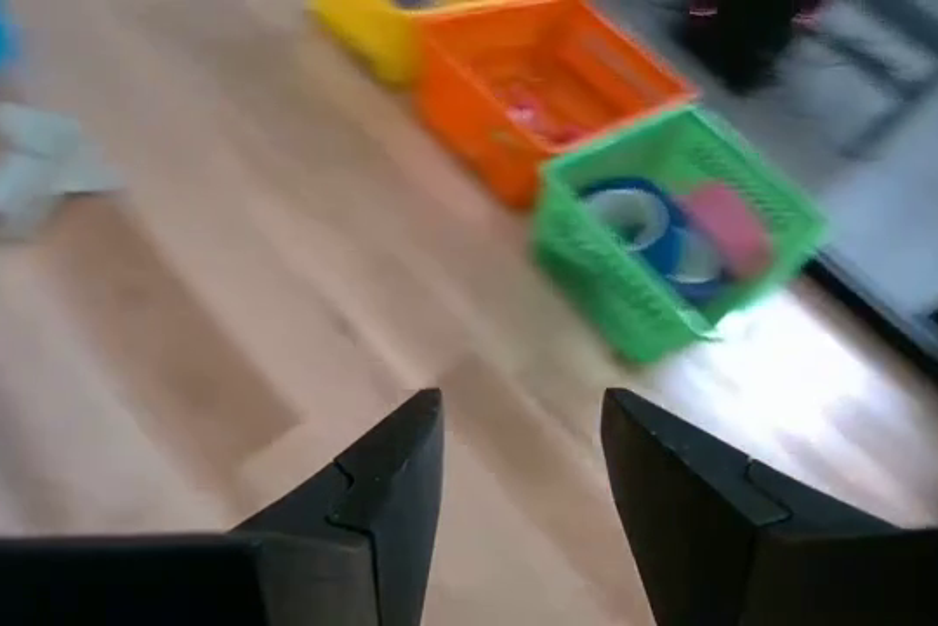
**Follow the gripper's pointing line: does it get within 0.045 m of the green basket @ (676, 244)?**
No

**Sideways and up-down adjustment to point the claw at the blue tape roll @ (634, 213)? Use a full sentence.**
Lining up the fingers on the blue tape roll @ (634, 213) means moving them 0.071 m right and 0.000 m up.

**How far back from the lens is the green basket @ (676, 244)? Use a full sentence.**
In this image, the depth of the green basket @ (676, 244) is roughly 0.280 m.

**How far is the blue tape roll @ (634, 213) from me, looking through this camera? Use a full sentence.**
From the lens, the blue tape roll @ (634, 213) is about 0.298 m away.

